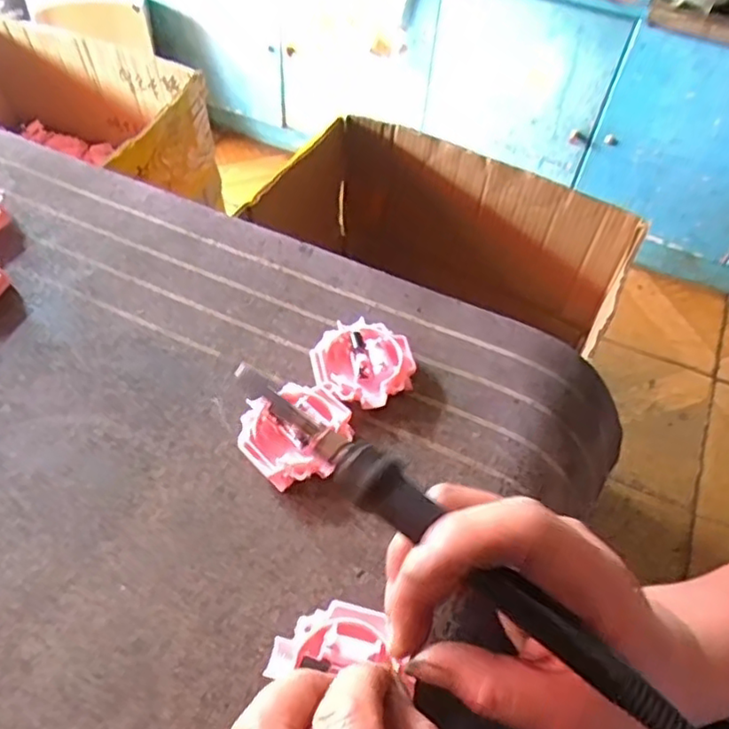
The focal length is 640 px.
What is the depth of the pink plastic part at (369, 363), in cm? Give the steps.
Opposite edges: (311, 363), (416, 364)
Physical span ≈ 5.7 cm
Span in pixels = √((416 − 311)² + (364 − 363)²) = 105 px
Distance from the camera = focal length × physical span / span in pixels = 640 × 5.7 / 105 = 34.7 cm
